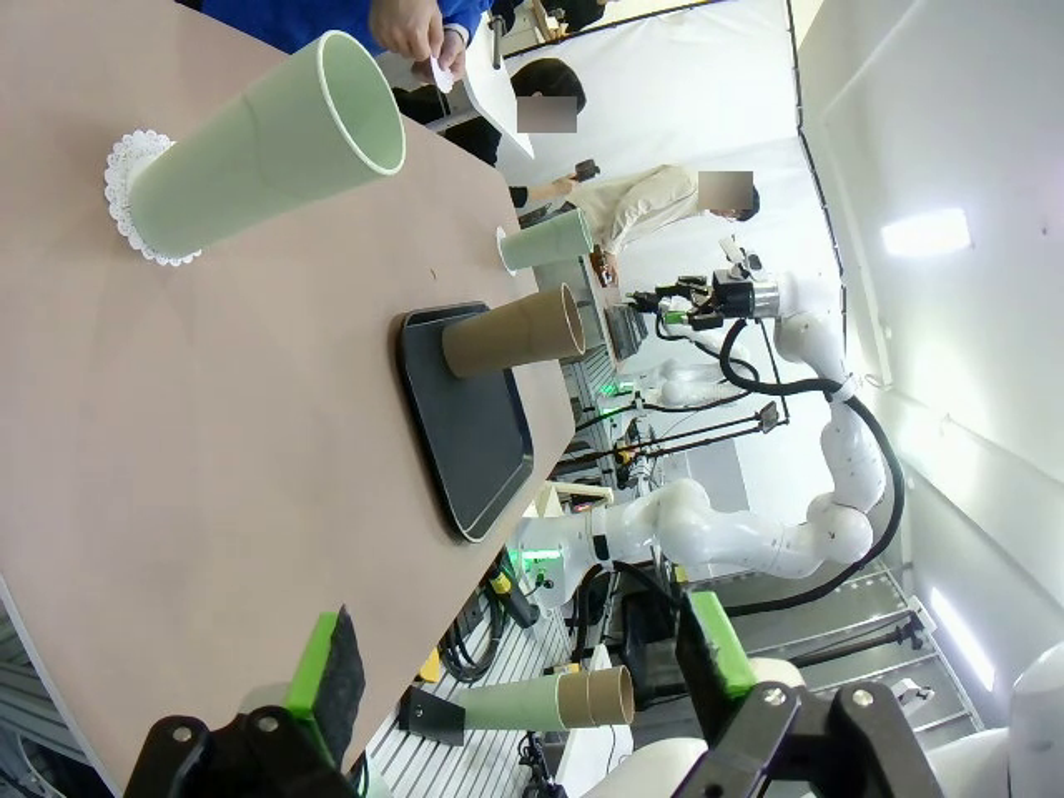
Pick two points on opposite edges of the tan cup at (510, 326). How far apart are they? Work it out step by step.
Actual size ≈ 7.1 cm
Edges: (506, 304), (518, 365)
Size in the image = √((518 - 506)² + (365 - 304)²) = 62 px
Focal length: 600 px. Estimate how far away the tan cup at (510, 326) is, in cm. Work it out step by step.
Depth = focal length × actual size / size in the image = 600 × 7.1 / 62 = 68.7 cm
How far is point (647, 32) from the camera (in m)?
2.556
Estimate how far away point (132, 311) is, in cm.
29.1
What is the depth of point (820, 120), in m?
3.242
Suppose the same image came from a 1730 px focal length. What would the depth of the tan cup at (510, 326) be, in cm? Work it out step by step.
Depth = focal length × actual size / size in the image = 1730 × 7.1 / 62 = 198.1 cm
